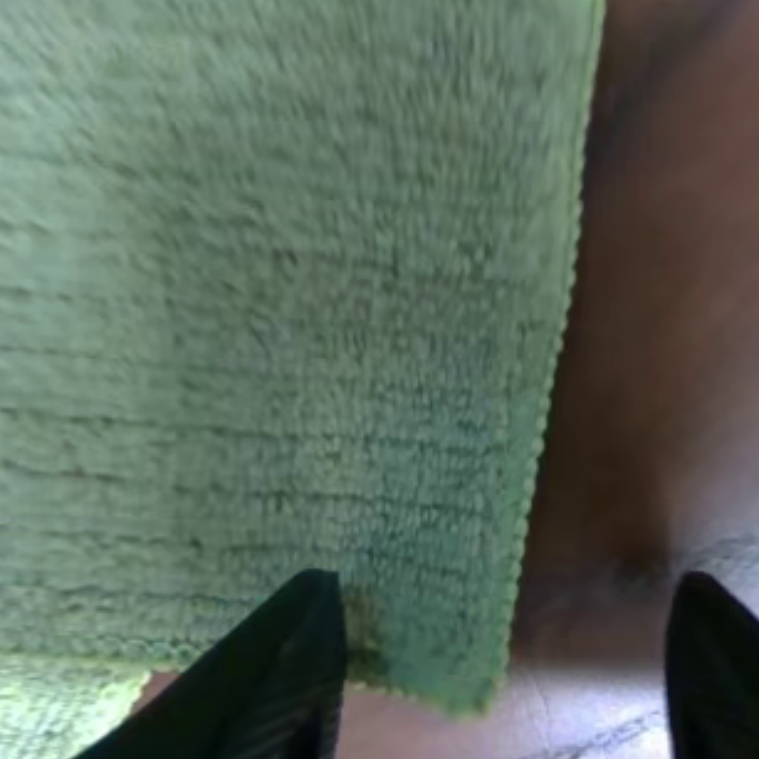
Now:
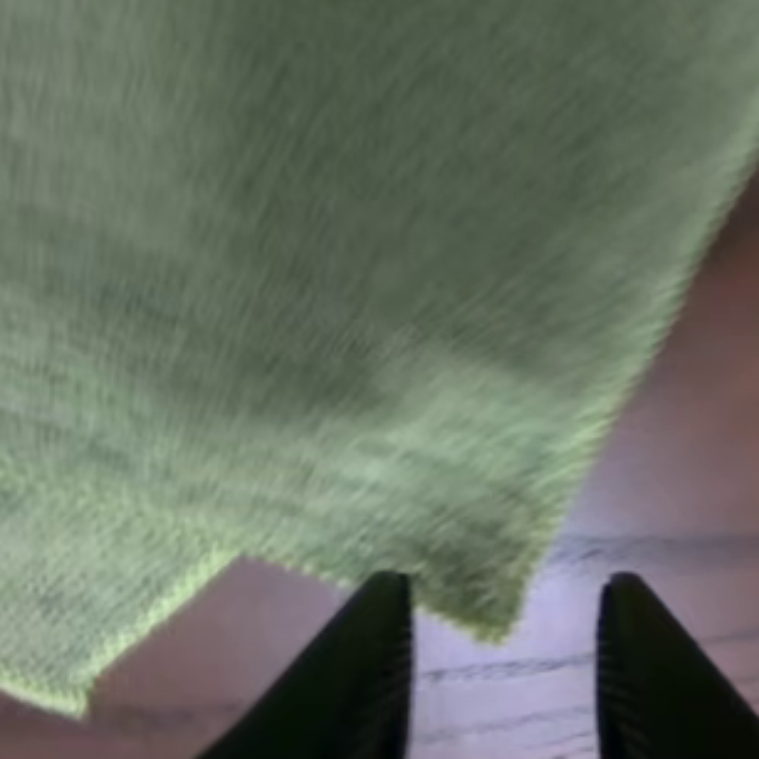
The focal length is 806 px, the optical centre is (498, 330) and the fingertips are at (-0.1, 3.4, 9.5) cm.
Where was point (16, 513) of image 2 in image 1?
out of view
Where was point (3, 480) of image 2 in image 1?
out of view
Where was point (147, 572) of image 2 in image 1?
[46, 724]
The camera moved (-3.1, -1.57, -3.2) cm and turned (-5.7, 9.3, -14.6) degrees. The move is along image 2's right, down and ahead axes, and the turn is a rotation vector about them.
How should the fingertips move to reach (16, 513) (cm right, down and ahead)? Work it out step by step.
Same point in image 1: out of view, so can't triangulate
Estimated depth ≈ 12.5 cm
Right of the camera = (x − centre x) × depth ÷ focal length = (16 − 498) × 12.5 ÷ 806 = -7.5 cm
Down from the camera = (y − centre y) × depth ÷ focal length = (513 − 330) × 12.5 ÷ 806 = 2.8 cm
From the fingertips = (right, down, depth) − fingertips = (-7.5, 2.8, 12.5) − (-0.1, 3.4, 9.5) = (-7.4, -0.6, 3.0) cm
Is that point where the fingertips would close? no
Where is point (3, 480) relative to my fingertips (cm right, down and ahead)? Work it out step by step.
Same point in image 1: out of view, so can't triangulate
Estimated depth ≈ 12.4 cm
Right of the camera = (x − centre x) × depth ÷ focal length = (3 − 498) × 12.4 ÷ 806 = -7.6 cm
Down from the camera = (y − centre y) × depth ÷ focal length = (480 − 330) × 12.4 ÷ 806 = 2.3 cm
From the fingertips = (right, down, depth) − fingertips = (-7.6, 2.3, 12.4) − (-0.1, 3.4, 9.5) = (-7.5, -1.1, 2.9) cm
Is that point where the fingertips would close? no
